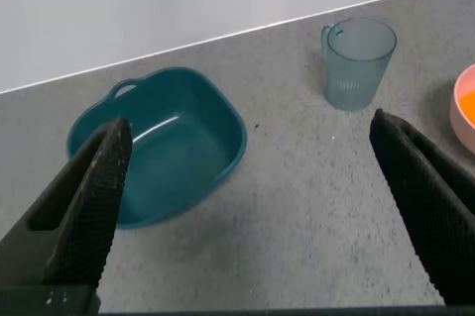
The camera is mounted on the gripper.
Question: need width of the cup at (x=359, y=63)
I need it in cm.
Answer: 7.6

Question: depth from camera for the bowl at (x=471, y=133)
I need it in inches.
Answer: 14.0

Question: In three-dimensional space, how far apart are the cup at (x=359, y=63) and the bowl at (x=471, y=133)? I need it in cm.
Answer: 14.5

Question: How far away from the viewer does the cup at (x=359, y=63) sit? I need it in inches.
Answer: 15.2

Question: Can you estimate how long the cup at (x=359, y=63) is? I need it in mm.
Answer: 126

